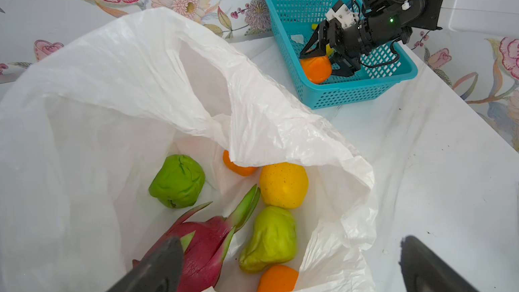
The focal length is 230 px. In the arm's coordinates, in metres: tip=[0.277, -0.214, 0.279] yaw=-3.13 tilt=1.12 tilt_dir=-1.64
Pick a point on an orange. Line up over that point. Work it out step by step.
Orange: at (278, 279)
Spot straight below the gripper: (259, 288)
Gap right in the picture ~ 0.021 m
Gap up in the picture ~ 0.008 m
Picture right, in the arm's axes = (cos(yaw), sin(yaw)) = (cos(-3.13), sin(-3.13)) = (-1.000, -0.012)
Picture up, in the arm's axes = (-sin(yaw), cos(yaw)) = (0.012, -1.000)
Move = gap right * picture right + gap up * picture up = 0.021 * (-1.000, -0.012) + 0.008 * (0.012, -1.000) = (-0.021, -0.008) m
Target = tip + move = (0.277, -0.214) + (-0.021, -0.008) = (0.256, -0.222) m
Length of the move = sqrt((-0.021)**2 + (-0.008)**2) = 0.022 m
Lined up to begin with (within 0.02 m)? 0.022 >= 0.02, so no
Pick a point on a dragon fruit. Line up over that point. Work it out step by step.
Dragon fruit: at (206, 237)
Spot straight below the gripper: (259, 288)
Gap right in the picture ~ -0.068 m
Gap up in the picture ~ 0.047 m
Picture right, in the arm's axes = (cos(yaw), sin(yaw)) = (cos(-3.13), sin(-3.13)) = (-1.000, -0.012)
Picture up, in the arm's axes = (-sin(yaw), cos(yaw)) = (0.012, -1.000)
Move = gap right * picture right + gap up * picture up = -0.068 * (-1.000, -0.012) + 0.047 * (0.012, -1.000) = (0.069, -0.046) m
Target = tip + move = (0.277, -0.214) + (0.069, -0.046) = (0.346, -0.260) m
Length of the move = sqrt(0.069**2 + (-0.046)**2) = 0.083 m
Lined up to begin with (within 0.02 m)? 0.083 >= 0.02, so no
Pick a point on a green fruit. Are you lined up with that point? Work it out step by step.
Green fruit: at (177, 183)
Spot straight below the gripper: (259, 288)
Gap right in the picture ~ -0.120 m
Gap up in the picture ~ 0.108 m
Picture right, in the arm's axes = (cos(yaw), sin(yaw)) = (cos(-3.13), sin(-3.13)) = (-1.000, -0.012)
Picture up, in the arm's axes = (-sin(yaw), cos(yaw)) = (0.012, -1.000)
Move = gap right * picture right + gap up * picture up = -0.120 * (-1.000, -0.012) + 0.108 * (0.012, -1.000) = (0.121, -0.107) m
Target = tip + move = (0.277, -0.214) + (0.121, -0.107) = (0.398, -0.321) m
Length of the move = sqrt(0.121**2 + (-0.107)**2) = 0.162 m
Lined up (within 0.02 m)? 0.162 >= 0.02, so no
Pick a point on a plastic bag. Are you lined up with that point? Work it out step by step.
Plastic bag: at (148, 91)
Spot straight below the gripper: (259, 288)
Gap right in the picture ~ -0.093 m
Gap up in the picture ~ 0.092 m
Picture right, in the arm's axes = (cos(yaw), sin(yaw)) = (cos(-3.13), sin(-3.13)) = (-1.000, -0.012)
Picture up, in the arm's axes = (-sin(yaw), cos(yaw)) = (0.012, -1.000)
Move = gap right * picture right + gap up * picture up = -0.093 * (-1.000, -0.012) + 0.092 * (0.012, -1.000) = (0.094, -0.091) m
Target = tip + move = (0.277, -0.214) + (0.094, -0.091) = (0.371, -0.305) m
Length of the move = sqrt(0.094**2 + (-0.091)**2) = 0.131 m
Lined up (within 0.02 m)? 0.131 >= 0.02, so no
